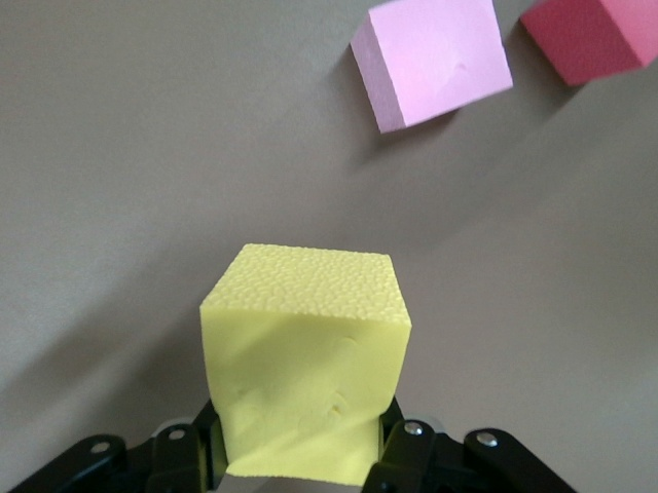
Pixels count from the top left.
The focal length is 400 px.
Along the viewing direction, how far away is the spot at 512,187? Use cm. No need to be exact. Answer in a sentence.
The spot at 512,187 has a depth from the camera of 29 centimeters.
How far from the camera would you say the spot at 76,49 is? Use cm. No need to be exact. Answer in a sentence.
The camera is separated from the spot at 76,49 by 23 centimeters.
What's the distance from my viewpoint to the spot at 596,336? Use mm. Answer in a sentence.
Along the camera's viewing axis, the spot at 596,336 is 325 millimeters out.
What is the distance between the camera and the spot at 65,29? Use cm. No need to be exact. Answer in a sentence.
The distance between the lens and the spot at 65,29 is 23 centimeters.
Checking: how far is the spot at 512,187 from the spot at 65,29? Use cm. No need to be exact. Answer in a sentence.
A straight line from the spot at 512,187 to the spot at 65,29 would be 30 centimeters long.
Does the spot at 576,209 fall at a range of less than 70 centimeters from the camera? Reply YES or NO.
YES.
